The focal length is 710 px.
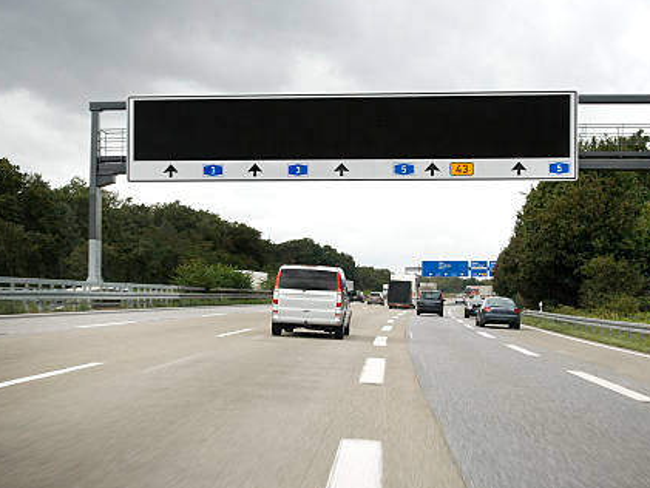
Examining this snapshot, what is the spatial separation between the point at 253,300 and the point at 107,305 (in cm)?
2887

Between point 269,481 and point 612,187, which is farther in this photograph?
point 612,187

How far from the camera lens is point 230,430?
5769 millimetres

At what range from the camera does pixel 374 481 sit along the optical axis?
4296mm

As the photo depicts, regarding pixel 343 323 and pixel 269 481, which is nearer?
pixel 269 481

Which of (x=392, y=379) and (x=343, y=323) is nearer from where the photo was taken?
(x=392, y=379)

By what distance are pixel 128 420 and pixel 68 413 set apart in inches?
26.4

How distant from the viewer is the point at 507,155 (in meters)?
22.2

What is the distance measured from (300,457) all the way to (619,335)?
20.3 meters

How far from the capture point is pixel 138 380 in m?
8.55

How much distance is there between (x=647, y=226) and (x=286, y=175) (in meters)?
45.8

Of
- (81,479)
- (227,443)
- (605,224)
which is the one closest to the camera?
(81,479)

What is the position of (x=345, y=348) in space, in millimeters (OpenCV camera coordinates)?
(426, 2200, 15002)

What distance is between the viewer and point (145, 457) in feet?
15.6

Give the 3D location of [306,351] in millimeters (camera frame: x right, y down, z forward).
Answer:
(-355, 2073, 13753)

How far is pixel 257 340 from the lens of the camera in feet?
52.5

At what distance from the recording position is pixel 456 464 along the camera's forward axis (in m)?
4.78

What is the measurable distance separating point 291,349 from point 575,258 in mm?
36575

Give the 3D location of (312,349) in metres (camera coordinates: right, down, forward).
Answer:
(-0.24, 2.11, 14.19)

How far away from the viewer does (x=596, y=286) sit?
1670 inches

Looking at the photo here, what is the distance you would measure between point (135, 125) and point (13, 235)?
5438 cm

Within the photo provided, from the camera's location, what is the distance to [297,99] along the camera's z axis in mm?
23370

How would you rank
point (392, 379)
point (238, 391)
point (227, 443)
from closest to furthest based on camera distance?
point (227, 443), point (238, 391), point (392, 379)
